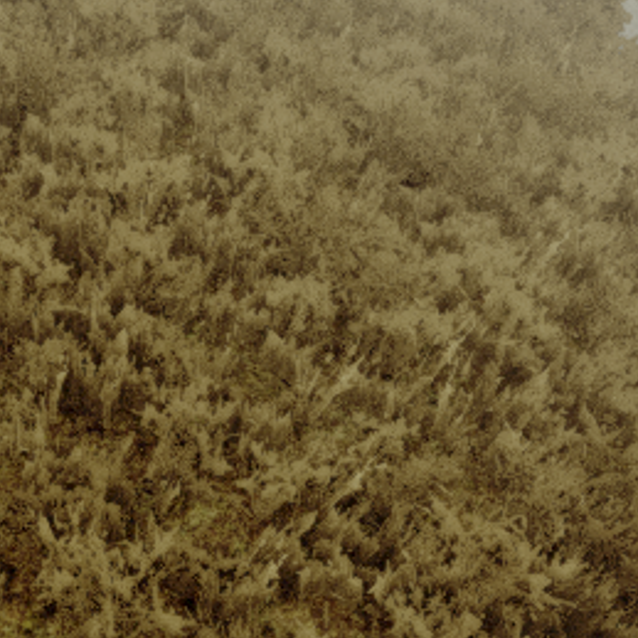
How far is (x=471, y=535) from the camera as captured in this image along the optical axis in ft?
12.5

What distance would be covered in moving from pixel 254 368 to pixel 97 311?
100cm

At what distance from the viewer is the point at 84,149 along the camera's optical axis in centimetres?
513

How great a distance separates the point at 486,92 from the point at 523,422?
14.0 ft

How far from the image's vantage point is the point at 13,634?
9.98 ft

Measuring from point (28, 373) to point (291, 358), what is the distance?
151 cm

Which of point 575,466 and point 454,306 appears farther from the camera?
point 454,306

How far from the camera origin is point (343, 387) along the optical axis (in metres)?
4.22

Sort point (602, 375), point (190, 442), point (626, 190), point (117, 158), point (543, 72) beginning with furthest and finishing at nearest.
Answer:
point (543, 72)
point (626, 190)
point (117, 158)
point (602, 375)
point (190, 442)

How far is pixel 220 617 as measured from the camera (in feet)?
11.0

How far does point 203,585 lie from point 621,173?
17.0 ft

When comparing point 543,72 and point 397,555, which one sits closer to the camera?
point 397,555

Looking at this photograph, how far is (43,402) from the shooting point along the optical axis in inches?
145

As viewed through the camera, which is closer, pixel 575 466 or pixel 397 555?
pixel 397 555

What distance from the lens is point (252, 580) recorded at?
342 centimetres

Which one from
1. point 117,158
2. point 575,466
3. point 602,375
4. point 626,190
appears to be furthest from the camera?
point 626,190

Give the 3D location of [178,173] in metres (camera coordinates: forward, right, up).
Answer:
(4.88, -0.91, 0.91)

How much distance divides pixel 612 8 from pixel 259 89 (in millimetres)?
5504

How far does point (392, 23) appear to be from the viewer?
867 centimetres

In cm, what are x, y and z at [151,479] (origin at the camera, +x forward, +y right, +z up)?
(360, -80, -75)

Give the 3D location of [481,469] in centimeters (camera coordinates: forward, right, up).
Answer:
(451, 82, -81)

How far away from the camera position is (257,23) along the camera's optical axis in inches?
282

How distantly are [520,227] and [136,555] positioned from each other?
442 centimetres
